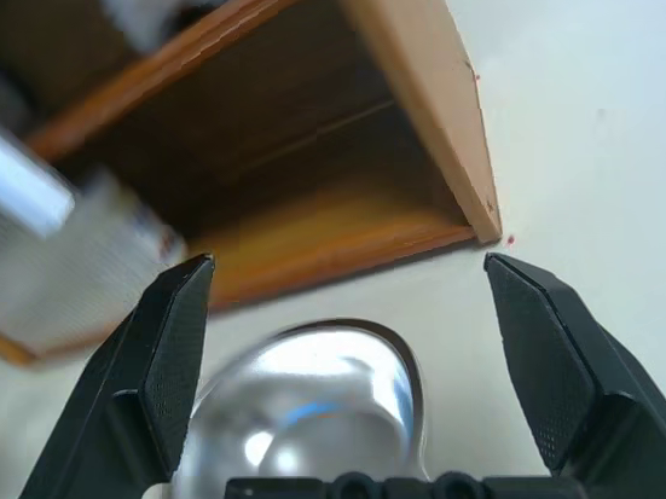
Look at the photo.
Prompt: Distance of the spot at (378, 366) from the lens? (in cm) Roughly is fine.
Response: 24 cm

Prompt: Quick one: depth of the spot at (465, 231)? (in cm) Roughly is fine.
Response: 27 cm

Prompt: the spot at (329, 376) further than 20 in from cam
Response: no

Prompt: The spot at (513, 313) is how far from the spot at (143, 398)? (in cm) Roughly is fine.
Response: 7 cm

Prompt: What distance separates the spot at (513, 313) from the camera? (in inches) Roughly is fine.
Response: 4 in

